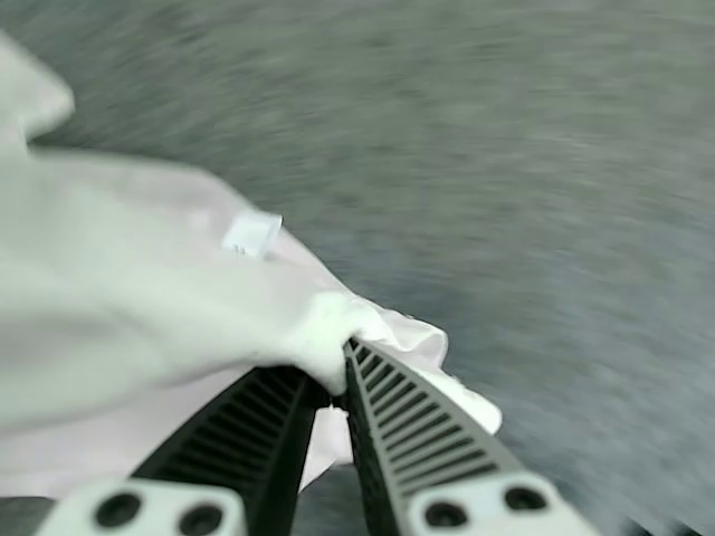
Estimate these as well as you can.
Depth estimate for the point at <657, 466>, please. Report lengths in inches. It's 10.6 inches away.
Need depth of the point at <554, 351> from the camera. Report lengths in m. Depth: 0.259 meters.
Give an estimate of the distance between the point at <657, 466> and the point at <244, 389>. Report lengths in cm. Around 26.4 centimeters.
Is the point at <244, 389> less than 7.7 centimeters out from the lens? no
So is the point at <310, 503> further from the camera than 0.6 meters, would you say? no
